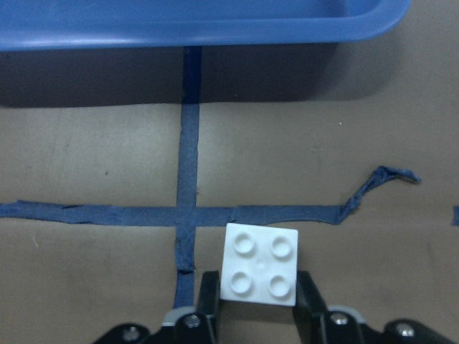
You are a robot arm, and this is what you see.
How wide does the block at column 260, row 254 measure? 3.2 cm
